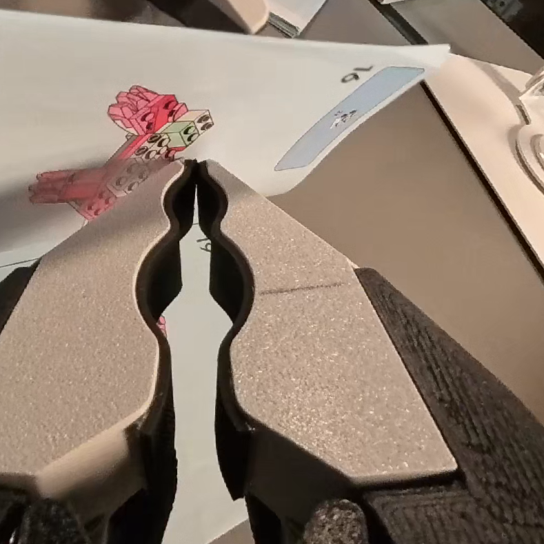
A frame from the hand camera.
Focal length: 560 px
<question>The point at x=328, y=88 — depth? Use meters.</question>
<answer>0.140</answer>
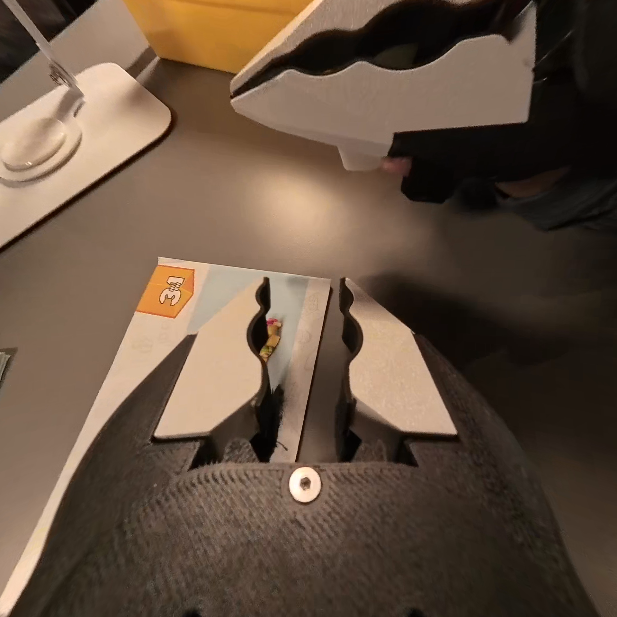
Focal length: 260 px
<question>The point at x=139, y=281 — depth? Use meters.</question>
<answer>0.184</answer>
